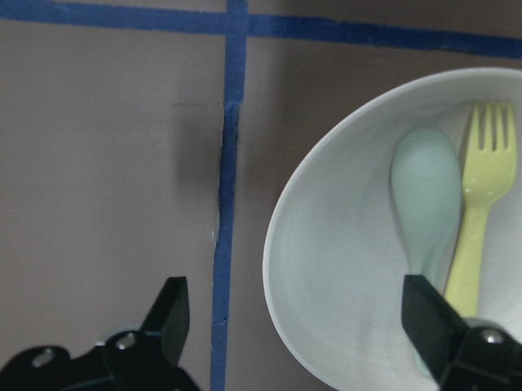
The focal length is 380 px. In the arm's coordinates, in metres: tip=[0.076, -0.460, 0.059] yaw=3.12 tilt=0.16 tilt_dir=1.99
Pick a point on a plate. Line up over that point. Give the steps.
Plate: pixel (336, 261)
Where the gripper would land: (284, 236)
Offset right in the picture ≈ 0.032 m
Offset up in the picture ≈ -0.023 m
Picture right, in the arm's axes = (cos(yaw), sin(yaw)) = (cos(3.12), sin(3.12)) = (-1.000, 0.022)
Picture up, in the arm's axes = (-sin(yaw), cos(yaw)) = (-0.022, -1.000)
Move = offset right * picture right + offset up * picture up = 0.032 * (-1.000, 0.022) + (-0.023) * (-0.022, -1.000) = (-0.031, 0.024) m
Target = tip + move = (0.076, -0.460) + (-0.031, 0.024) = (0.045, -0.436) m
Length of the move = sqrt((-0.031)^2 + 0.024^2) = 0.039 m
Lined up before the move (within 0.02 m)? 0.039 >= 0.02, so no
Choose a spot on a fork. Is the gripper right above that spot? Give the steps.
Fork: pixel (490, 166)
Where the gripper would land: (284, 236)
Offset right in the picture ≈ 0.102 m
Offset up in the picture ≈ 0.037 m
Picture right, in the arm's axes = (cos(yaw), sin(yaw)) = (cos(3.12), sin(3.12)) = (-1.000, 0.022)
Picture up, in the arm's axes = (-sin(yaw), cos(yaw)) = (-0.022, -1.000)
Move = offset right * picture right + offset up * picture up = 0.102 * (-1.000, 0.022) + 0.037 * (-0.022, -1.000) = (-0.103, -0.035) m
Target = tip + move = (0.076, -0.460) + (-0.103, -0.035) = (-0.027, -0.495) m
Length of the move = sqrt((-0.103)^2 + (-0.035)^2) = 0.109 m
Lined up (within 0.02 m)? 0.109 >= 0.02, so no
